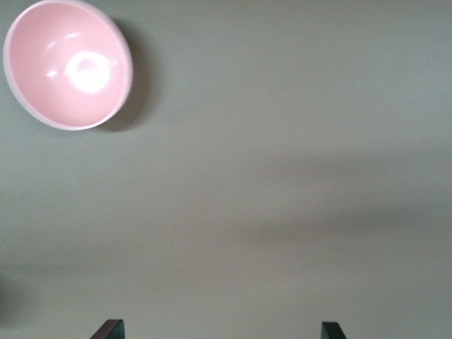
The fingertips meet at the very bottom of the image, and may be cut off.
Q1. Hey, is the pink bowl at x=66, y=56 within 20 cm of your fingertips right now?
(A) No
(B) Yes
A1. (A) No

